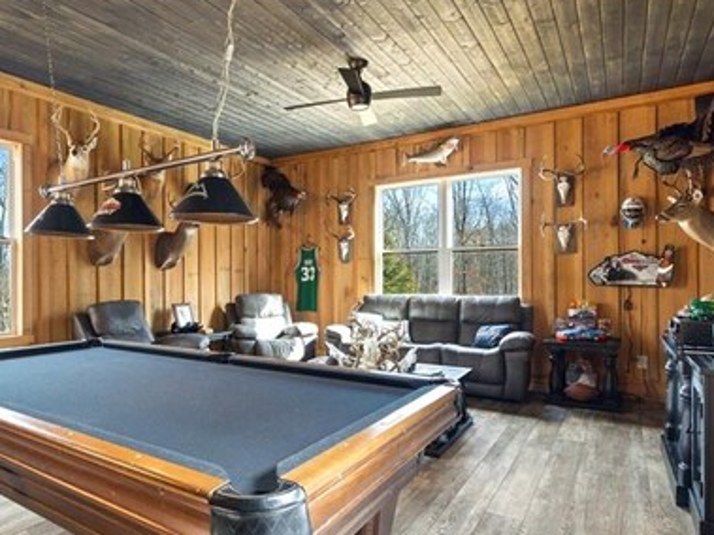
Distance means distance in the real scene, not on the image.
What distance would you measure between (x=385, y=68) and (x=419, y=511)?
3148mm

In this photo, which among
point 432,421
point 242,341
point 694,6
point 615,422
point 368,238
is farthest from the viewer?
point 368,238

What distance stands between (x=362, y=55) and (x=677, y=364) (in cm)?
287

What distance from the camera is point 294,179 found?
6.94 metres

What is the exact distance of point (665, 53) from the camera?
4.22 m

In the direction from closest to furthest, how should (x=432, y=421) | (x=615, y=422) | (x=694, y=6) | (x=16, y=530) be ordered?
(x=432, y=421) → (x=16, y=530) → (x=694, y=6) → (x=615, y=422)

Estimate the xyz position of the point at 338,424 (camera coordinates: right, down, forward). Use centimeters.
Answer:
(-7, 50, 159)

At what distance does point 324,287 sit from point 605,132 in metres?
3.48

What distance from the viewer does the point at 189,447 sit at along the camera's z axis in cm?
131

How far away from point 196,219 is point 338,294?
4.55 m

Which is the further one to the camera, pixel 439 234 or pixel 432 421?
pixel 439 234

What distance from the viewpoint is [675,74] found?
4711mm

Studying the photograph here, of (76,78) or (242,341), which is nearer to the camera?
(76,78)

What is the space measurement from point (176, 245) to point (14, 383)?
3453 mm

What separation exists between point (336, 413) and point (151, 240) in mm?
4232

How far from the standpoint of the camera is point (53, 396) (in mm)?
1735

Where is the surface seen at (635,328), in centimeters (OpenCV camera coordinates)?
(258, 60, 527)

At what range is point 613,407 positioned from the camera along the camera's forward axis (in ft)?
15.8

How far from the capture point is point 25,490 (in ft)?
4.64

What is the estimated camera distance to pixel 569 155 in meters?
5.55

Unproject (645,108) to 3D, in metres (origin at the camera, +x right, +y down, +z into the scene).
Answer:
(2.61, -1.47, 5.26)

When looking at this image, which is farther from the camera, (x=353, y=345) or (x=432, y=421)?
(x=353, y=345)

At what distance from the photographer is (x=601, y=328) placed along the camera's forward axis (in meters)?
5.07
